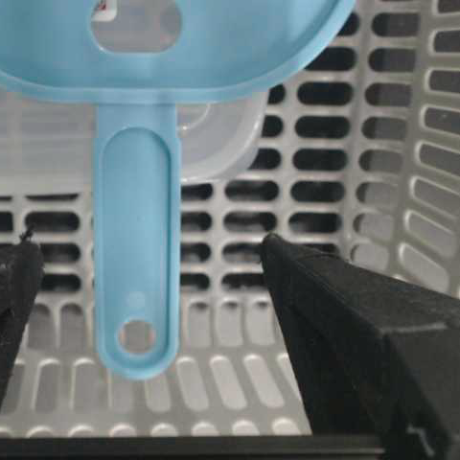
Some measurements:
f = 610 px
The breadth of the handle @ (138, 148) is about one inch.
The distance from the camera to the handle @ (138, 148) comes out to seven inches.
Measured end to end, the handle @ (138, 148) is approximately three inches.
